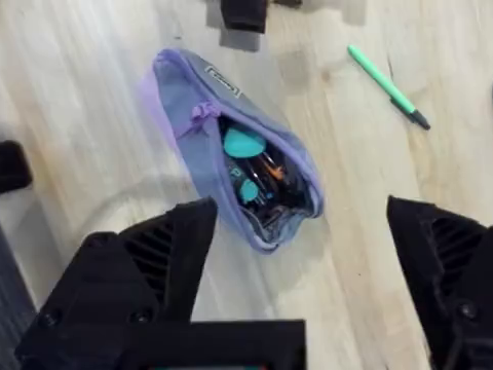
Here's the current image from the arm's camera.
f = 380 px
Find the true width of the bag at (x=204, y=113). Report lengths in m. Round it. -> approximately 0.10 m
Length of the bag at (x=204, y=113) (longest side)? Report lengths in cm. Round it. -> approximately 21 cm
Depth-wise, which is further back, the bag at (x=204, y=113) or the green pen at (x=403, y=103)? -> the green pen
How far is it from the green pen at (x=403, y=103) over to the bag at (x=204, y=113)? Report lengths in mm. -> approximately 256 mm
